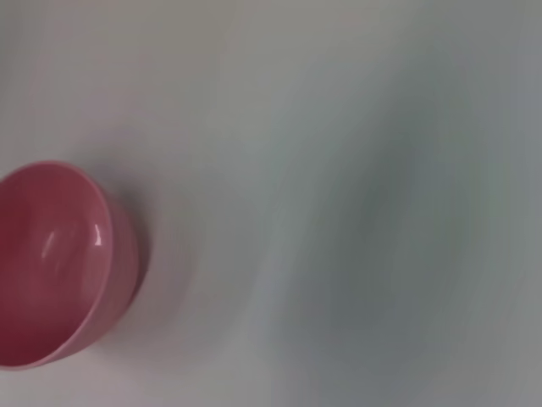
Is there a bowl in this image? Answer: Yes
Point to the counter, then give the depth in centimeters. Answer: column 356, row 213, 38.9 cm
